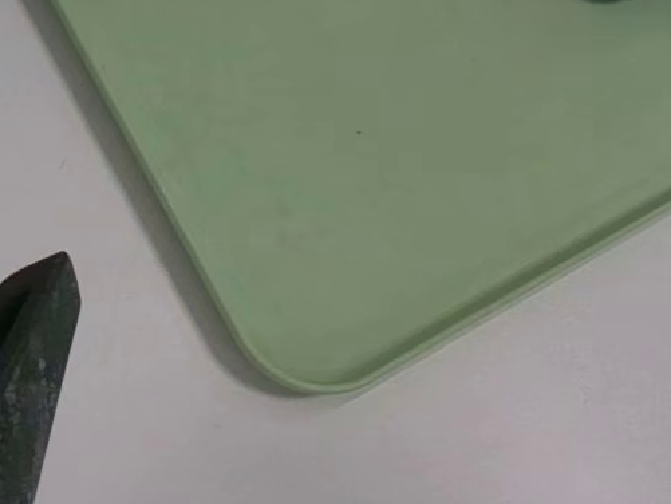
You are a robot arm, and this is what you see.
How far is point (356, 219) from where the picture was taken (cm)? Around 33 centimeters.
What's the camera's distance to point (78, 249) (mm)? Around 293 millimeters.
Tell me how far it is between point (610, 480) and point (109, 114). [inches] Around 9 inches.
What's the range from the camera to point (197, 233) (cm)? Around 31 centimeters.
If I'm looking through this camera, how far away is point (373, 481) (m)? Around 0.30 meters.
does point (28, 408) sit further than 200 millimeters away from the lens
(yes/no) No.
